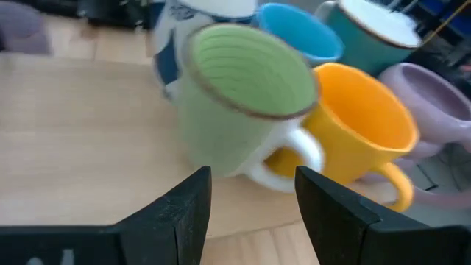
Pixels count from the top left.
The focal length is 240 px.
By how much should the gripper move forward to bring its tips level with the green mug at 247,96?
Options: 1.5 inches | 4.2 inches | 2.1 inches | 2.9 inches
2.9 inches
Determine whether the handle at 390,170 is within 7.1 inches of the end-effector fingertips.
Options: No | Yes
Yes
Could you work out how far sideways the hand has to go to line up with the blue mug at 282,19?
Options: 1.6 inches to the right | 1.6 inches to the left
1.6 inches to the right
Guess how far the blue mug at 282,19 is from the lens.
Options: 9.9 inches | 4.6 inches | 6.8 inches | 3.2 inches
9.9 inches
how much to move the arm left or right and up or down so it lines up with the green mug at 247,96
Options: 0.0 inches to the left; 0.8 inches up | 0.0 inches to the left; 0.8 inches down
0.0 inches to the left; 0.8 inches up
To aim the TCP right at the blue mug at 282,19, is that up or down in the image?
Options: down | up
up
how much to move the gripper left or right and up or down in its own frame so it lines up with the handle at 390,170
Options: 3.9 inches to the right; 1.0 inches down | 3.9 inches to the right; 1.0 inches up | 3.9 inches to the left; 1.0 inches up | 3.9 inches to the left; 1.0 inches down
3.9 inches to the right; 1.0 inches down
